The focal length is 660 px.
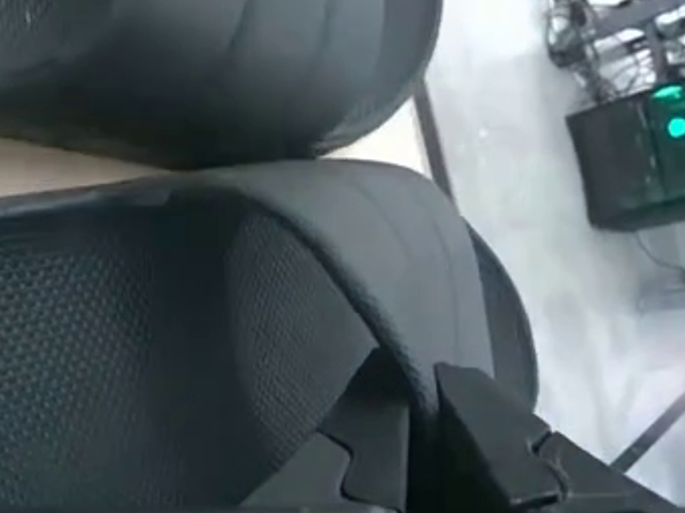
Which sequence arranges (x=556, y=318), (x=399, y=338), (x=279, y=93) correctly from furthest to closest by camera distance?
(x=556, y=318) > (x=279, y=93) > (x=399, y=338)

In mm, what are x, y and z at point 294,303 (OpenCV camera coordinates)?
(-11, 10, 144)

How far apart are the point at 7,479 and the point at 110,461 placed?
1.9 cm

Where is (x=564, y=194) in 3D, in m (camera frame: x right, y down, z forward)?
(0.815, -0.225, 2.402)

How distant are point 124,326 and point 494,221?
1995 millimetres

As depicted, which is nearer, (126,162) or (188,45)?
(188,45)

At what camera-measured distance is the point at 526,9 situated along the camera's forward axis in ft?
8.03

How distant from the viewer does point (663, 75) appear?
8.517 feet

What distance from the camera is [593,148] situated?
8.155ft

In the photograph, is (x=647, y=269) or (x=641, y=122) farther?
(x=647, y=269)

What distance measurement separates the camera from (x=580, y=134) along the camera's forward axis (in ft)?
8.22

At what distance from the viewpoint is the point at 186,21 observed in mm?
120

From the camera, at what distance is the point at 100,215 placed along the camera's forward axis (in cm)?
12.9

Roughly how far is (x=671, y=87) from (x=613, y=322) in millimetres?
879

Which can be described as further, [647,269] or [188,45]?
[647,269]

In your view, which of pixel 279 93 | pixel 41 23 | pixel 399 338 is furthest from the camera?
pixel 279 93

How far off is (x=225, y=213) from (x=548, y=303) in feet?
7.15

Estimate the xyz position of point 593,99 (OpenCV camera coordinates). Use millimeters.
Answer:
(1027, -641, 2682)

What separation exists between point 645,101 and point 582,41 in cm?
41.3

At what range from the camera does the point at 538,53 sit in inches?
96.39

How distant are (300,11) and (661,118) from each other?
2523 mm

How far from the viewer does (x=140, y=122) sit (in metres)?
0.13

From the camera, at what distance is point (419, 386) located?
89 mm
